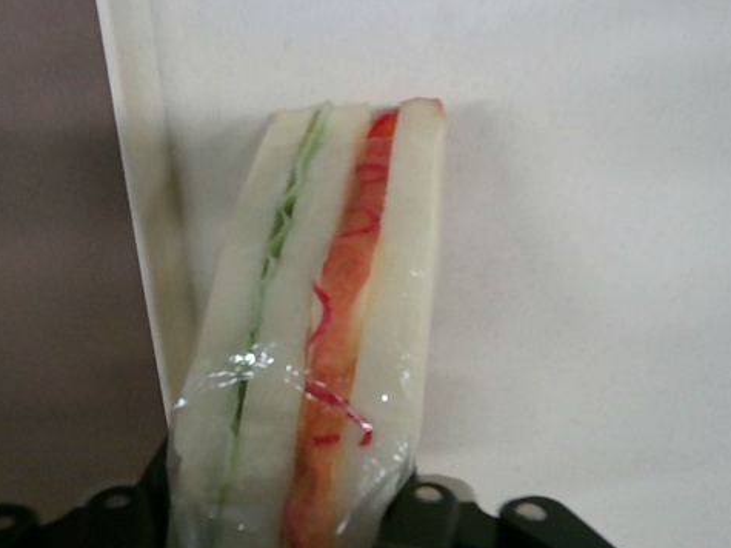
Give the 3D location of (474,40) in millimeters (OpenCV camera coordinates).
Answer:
(31, -67, 168)

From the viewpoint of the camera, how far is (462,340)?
19.8cm

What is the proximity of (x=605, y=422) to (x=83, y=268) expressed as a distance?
18.4 cm

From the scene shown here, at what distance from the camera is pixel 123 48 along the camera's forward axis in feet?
0.56

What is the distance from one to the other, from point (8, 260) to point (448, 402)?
155 mm

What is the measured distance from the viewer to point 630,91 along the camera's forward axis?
0.17 metres

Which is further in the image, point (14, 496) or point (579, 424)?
point (14, 496)

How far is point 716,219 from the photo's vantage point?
0.18 meters

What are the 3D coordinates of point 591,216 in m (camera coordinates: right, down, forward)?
(0.070, -0.018, 0.183)

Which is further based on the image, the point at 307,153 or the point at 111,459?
the point at 111,459

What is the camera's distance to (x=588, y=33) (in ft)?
0.54

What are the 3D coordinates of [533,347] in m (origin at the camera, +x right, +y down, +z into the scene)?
(0.055, 0.024, 0.198)

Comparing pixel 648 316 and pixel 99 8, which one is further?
pixel 648 316

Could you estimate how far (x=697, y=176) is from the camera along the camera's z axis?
17.8 cm

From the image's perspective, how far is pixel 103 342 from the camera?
0.20m

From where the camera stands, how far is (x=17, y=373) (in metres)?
0.21

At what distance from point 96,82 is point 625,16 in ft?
0.51

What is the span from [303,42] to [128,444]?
154 millimetres

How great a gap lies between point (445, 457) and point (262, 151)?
12.6 cm

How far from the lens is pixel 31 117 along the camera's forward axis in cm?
18.1

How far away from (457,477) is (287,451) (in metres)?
0.12

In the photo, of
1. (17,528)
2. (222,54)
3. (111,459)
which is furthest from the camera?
(111,459)

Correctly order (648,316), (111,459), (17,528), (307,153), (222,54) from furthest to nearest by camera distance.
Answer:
1. (111,459)
2. (648,316)
3. (222,54)
4. (307,153)
5. (17,528)
